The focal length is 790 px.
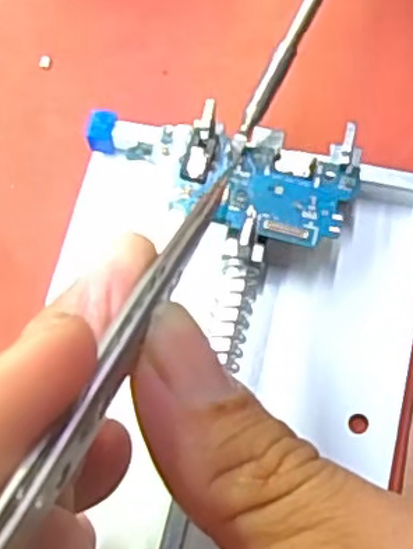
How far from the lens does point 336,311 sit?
0.579 feet

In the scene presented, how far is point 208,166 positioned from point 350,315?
0.149 feet

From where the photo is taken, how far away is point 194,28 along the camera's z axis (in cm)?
20.9

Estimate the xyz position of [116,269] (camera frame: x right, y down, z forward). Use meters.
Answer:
(-0.014, -0.001, 0.126)

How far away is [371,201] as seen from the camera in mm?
184

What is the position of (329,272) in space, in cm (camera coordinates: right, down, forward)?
(2.8, 0.0, 17.9)

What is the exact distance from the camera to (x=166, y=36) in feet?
0.684

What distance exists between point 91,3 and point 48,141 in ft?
0.140

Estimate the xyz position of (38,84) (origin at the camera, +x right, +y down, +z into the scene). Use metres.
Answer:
(-0.042, -0.048, 0.203)

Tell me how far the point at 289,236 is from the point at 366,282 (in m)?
0.024

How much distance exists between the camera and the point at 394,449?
0.535ft

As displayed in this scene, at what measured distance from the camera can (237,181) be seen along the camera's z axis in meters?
0.170

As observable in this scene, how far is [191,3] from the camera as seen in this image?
212 millimetres

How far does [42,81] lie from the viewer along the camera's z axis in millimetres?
203

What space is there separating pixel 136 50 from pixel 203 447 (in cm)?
12.7

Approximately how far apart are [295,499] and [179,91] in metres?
0.123

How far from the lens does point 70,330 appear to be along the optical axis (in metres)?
0.098

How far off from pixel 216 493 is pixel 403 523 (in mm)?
25
